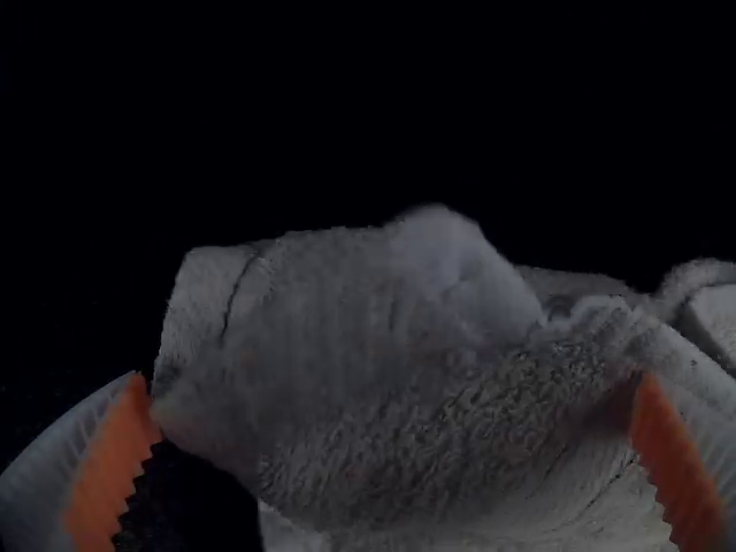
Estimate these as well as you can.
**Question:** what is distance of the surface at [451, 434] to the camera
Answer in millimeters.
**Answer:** 135 mm

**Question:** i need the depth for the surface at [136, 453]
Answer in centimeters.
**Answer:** 11.6 cm

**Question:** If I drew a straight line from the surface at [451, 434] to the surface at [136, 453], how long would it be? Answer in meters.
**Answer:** 0.068 m

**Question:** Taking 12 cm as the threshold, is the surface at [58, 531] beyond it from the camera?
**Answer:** no

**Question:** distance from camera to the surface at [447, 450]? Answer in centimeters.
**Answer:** 13.5 cm

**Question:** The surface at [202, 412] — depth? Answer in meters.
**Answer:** 0.132 m

